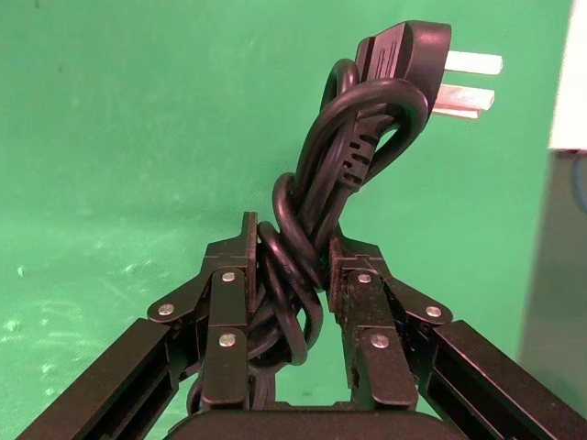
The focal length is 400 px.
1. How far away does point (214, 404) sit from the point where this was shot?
7.7 centimeters
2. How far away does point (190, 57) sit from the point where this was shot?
18.5 centimeters
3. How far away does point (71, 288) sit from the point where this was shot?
18.6 centimeters
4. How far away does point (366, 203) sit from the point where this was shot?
22.0 centimeters
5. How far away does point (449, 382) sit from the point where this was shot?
10.1 centimeters
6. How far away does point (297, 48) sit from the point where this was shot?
19.6 centimeters
